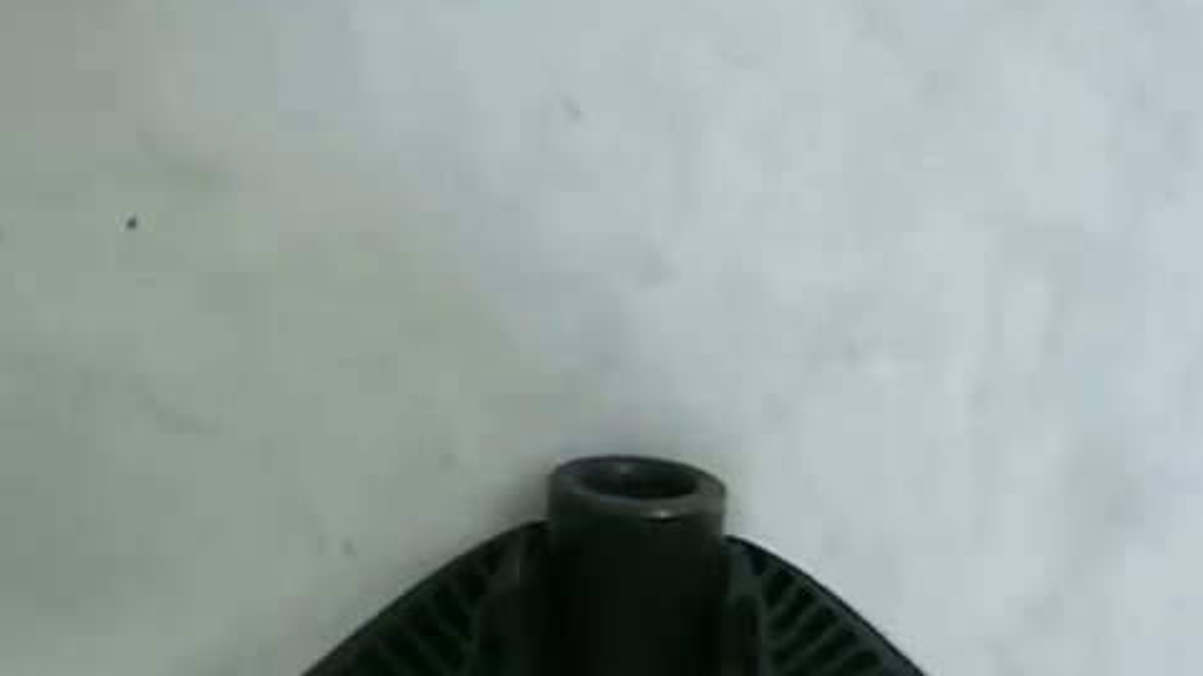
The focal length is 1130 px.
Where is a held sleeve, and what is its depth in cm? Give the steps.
Location: (634, 649)
Edges: (531, 631), (722, 655)
Size in the image = sqrt((722 - 531)^2 + (655 - 631)^2) = 193 px
Real size: about 1.9 cm
Depth = focal length * real size / size in the image = 1130 * 1.9 / 193 = 11.1 cm
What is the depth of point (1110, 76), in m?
0.111
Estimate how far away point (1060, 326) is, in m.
0.118
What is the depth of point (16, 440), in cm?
11.7
